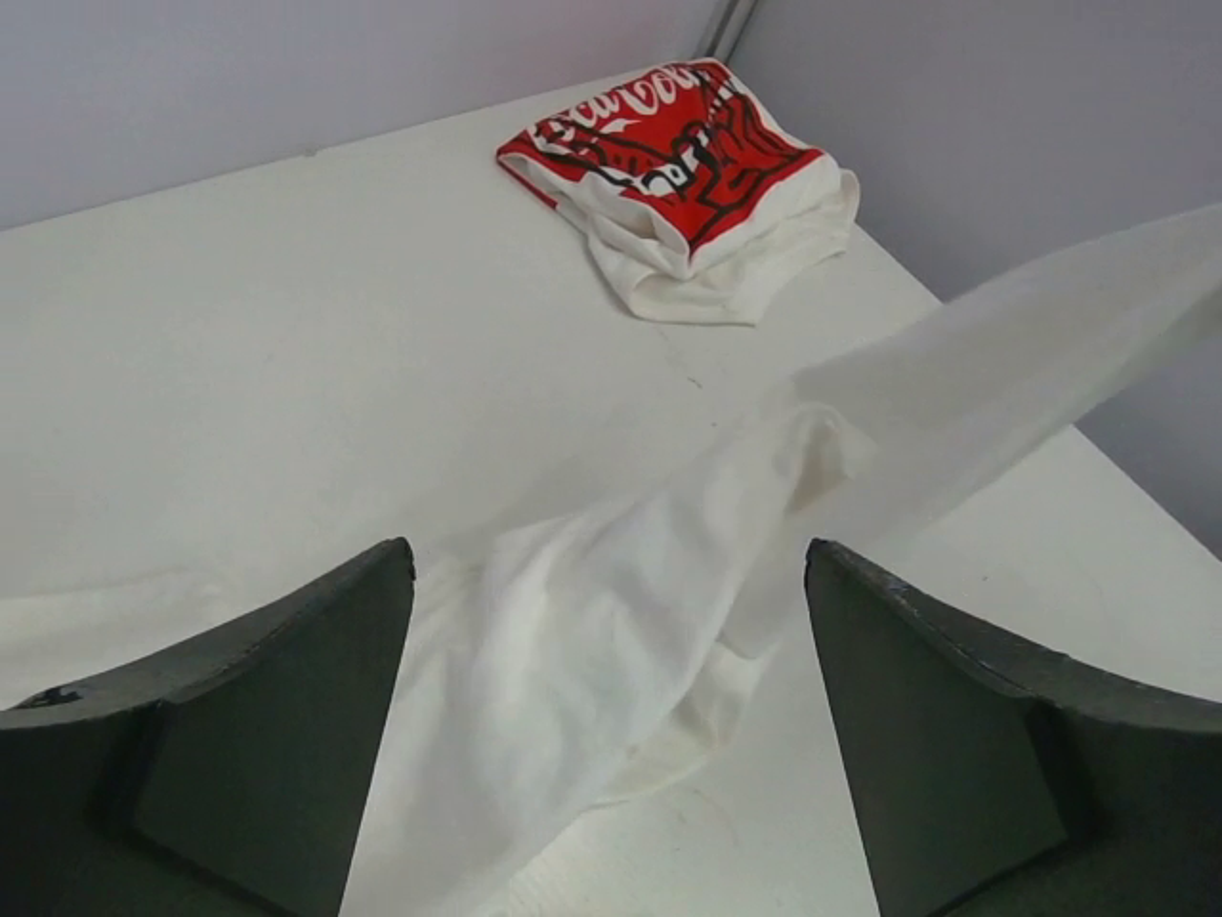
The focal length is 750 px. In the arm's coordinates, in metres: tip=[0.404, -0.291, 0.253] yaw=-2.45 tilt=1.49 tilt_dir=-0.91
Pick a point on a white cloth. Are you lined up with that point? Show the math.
White cloth: pixel (611, 631)
Where the gripper would land if lowered straight down: (445, 777)
Gap right in the picture ≈ 0.053 m
Gap up in the picture ≈ 0.048 m
Picture right, in the arm's axes = (cos(yaw), sin(yaw)) = (cos(-2.45), sin(-2.45)) = (-0.770, -0.638)
Picture up, in the arm's axes = (-sin(yaw), cos(yaw)) = (0.638, -0.770)
Move = gap right × picture right + gap up × picture up = 0.053 × (-0.770, -0.638) + 0.048 × (0.638, -0.770) = (-0.010, -0.071) m
New position = tip + move = (0.404, -0.291) + (-0.010, -0.071) = (0.394, -0.362) m
Distance to move = √((-0.010)² + (-0.071)²) = 0.072 m
Lined up (within 0.02 m)? 0.072 ≥ 0.02, so no
